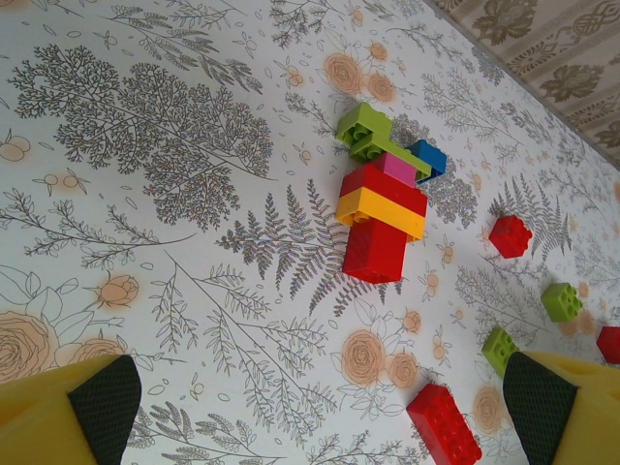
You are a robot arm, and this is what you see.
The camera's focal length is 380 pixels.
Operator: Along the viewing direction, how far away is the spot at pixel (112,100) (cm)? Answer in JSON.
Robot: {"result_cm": 23.1}
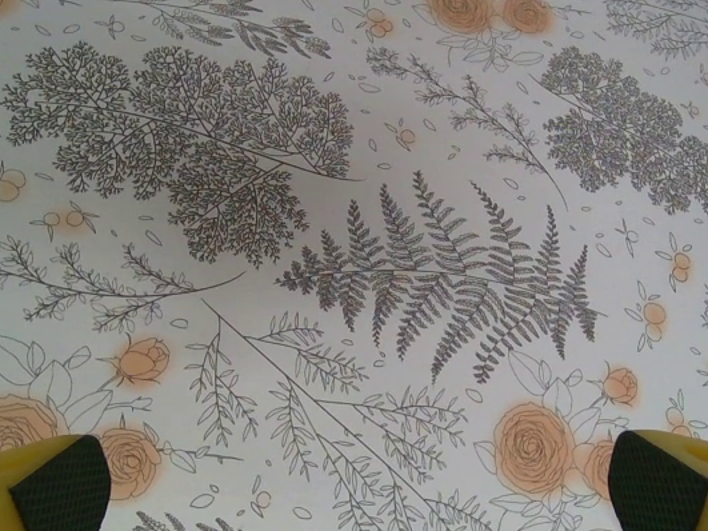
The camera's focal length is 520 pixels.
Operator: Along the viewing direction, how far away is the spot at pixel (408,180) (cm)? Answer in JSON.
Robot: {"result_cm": 25.7}
